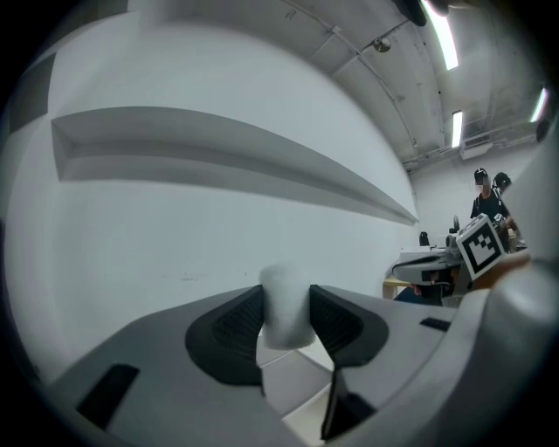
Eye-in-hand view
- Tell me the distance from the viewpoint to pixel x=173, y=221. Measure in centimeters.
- 32.0 centimeters
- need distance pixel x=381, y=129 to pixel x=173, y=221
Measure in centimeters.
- 303.7 centimeters
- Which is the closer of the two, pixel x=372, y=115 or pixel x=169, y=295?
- pixel x=169, y=295
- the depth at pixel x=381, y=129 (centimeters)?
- 171.1 centimeters
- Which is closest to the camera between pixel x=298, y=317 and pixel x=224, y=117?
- pixel x=298, y=317
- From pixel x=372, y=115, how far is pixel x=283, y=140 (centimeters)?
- 239.7 centimeters
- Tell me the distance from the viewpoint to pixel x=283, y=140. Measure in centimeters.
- 39.0 centimeters
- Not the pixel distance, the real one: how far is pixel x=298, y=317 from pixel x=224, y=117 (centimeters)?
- 43.6 centimeters
